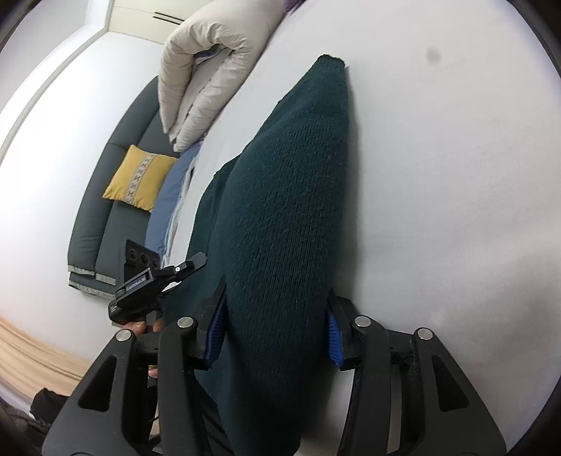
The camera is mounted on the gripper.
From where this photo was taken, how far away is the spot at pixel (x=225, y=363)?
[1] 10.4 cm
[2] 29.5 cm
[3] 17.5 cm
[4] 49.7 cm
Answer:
1
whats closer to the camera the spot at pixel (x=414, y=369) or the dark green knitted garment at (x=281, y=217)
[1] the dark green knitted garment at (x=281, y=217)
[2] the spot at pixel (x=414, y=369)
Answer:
2
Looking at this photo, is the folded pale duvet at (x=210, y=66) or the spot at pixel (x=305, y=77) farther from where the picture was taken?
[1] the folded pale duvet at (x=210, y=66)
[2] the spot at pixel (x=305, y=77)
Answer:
1
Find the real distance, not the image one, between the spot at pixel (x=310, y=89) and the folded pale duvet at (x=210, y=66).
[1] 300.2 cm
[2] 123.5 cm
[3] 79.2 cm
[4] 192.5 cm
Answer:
3
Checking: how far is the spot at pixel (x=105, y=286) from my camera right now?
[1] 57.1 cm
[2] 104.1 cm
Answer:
2
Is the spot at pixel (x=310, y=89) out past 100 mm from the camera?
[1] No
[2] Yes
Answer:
2
